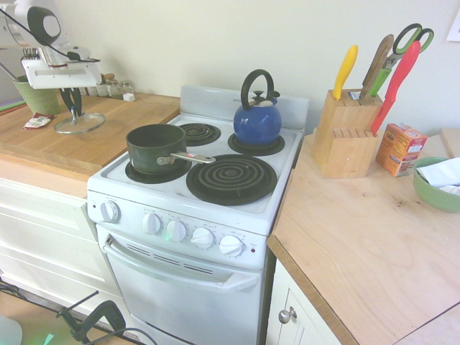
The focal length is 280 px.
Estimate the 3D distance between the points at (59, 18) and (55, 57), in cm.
10.1
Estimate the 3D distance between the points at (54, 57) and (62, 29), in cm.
7.9
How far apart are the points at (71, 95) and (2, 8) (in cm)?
26.4
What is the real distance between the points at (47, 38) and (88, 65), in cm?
13.0
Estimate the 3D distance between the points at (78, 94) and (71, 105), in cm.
4.1
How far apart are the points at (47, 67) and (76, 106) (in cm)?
12.7
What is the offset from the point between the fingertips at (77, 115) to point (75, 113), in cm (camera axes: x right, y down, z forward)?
-0.1, -0.2, -1.0
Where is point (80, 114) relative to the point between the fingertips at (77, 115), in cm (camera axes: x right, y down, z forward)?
1.2, 0.0, -0.9
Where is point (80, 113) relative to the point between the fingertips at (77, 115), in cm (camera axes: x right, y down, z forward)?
1.2, -0.5, -1.0
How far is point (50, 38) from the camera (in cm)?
68.3
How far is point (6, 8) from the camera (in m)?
0.629
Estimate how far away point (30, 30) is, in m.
0.640
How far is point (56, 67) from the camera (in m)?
0.786
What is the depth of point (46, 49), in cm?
74.7
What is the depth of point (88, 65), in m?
0.794
